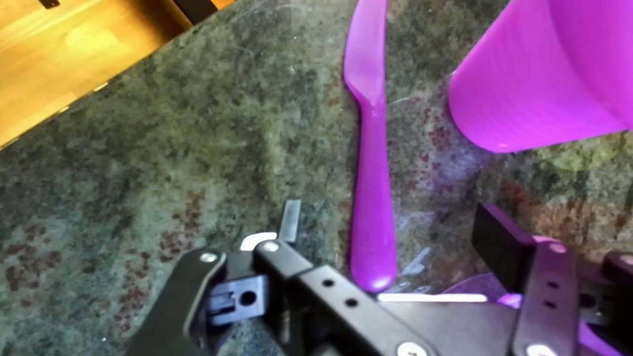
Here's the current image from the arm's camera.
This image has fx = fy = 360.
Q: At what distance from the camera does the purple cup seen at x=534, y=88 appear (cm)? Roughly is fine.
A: 14 centimeters
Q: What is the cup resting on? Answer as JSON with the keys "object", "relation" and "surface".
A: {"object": "cup", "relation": "on", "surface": "counter"}
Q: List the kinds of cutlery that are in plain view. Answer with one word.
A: Knife
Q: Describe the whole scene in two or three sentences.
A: A purple knife and a purple cup are on a mottled green-grey stone counter. A dark gripper reaches in along the bottom, partly hiding something else purple at the lower right. Some yellowish wood shows beyond the counter at the top left.
